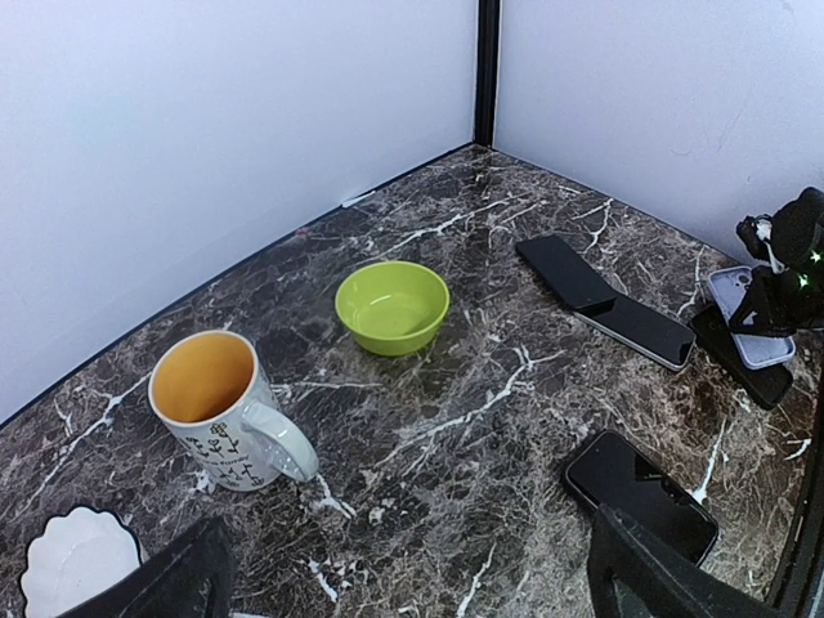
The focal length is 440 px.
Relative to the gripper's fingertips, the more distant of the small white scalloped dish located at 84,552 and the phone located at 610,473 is the small white scalloped dish.
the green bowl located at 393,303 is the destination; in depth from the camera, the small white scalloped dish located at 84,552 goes farther
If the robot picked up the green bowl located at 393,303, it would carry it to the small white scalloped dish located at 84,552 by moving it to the left in the frame.
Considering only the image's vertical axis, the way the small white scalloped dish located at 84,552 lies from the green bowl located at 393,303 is down.
